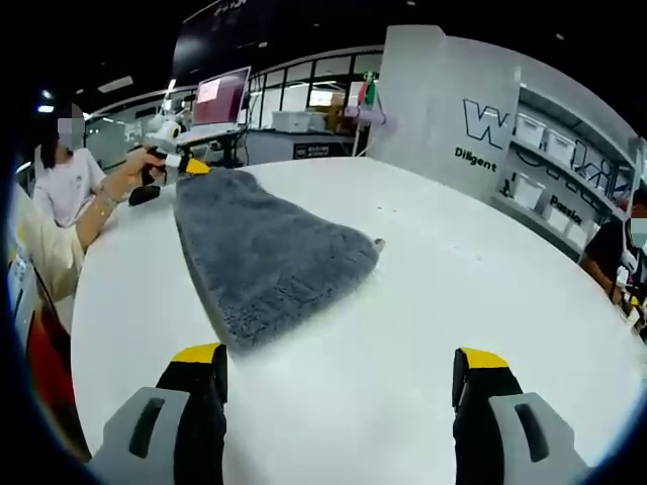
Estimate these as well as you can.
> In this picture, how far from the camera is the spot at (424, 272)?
The depth is 28 centimetres.
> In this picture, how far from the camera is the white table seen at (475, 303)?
The depth is 24 centimetres.
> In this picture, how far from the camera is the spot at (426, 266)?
The depth is 29 centimetres.
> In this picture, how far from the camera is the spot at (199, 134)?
The depth is 51 centimetres.
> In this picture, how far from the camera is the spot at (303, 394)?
The depth is 13 centimetres.
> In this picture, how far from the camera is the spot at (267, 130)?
The depth is 222 centimetres.
